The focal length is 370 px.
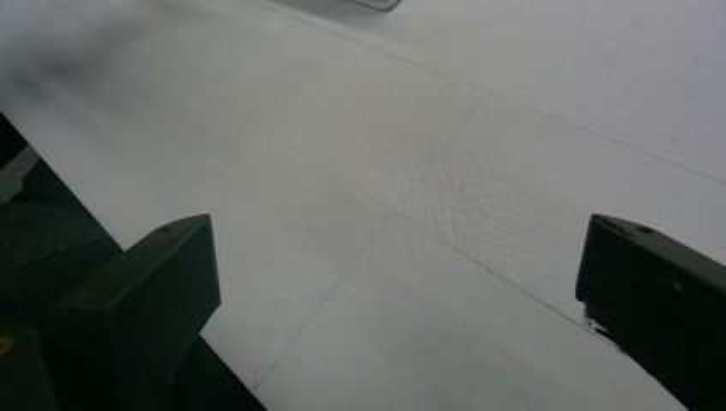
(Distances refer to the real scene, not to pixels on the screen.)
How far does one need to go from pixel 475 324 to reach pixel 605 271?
0.294 ft

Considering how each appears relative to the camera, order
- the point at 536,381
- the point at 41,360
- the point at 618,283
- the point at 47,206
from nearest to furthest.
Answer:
the point at 41,360
the point at 618,283
the point at 536,381
the point at 47,206

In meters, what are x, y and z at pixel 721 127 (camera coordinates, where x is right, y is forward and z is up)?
(0.174, 0.179, 0.037)

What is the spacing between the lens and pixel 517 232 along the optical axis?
17.7cm

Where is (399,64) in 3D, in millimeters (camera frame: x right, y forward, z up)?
(25, 243, 92)

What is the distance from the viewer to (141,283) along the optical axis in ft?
0.209

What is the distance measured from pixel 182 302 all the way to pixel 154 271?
0.011 meters

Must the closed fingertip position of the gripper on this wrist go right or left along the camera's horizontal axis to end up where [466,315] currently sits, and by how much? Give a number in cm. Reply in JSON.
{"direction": "right", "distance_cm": 3.8}

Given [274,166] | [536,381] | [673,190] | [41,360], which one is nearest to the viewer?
[41,360]

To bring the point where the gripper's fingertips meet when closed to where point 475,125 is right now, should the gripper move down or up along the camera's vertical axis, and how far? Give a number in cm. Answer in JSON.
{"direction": "up", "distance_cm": 5.1}

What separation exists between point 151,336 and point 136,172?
8.72 inches

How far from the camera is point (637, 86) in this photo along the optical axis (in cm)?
19.9

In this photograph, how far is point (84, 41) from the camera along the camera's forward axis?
33.9 centimetres

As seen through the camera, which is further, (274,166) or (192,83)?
(192,83)

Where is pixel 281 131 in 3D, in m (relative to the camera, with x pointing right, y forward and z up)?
(-0.051, 0.238, 0.047)

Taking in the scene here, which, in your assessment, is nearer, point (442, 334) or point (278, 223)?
point (442, 334)

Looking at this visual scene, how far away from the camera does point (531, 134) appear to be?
19.9 cm

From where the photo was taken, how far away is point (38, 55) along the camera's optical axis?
1.127 feet

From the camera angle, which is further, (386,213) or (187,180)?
(187,180)

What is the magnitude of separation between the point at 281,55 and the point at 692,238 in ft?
0.859

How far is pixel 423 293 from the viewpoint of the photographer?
0.173 metres

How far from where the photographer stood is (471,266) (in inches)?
6.87

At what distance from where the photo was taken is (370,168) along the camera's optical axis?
21.1 centimetres

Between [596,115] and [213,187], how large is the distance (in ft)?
0.728

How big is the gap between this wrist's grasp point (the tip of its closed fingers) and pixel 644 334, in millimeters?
64

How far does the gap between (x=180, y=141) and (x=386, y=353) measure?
0.195m

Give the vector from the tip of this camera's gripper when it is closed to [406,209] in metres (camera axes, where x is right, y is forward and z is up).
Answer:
(0.014, 0.083, 0.004)
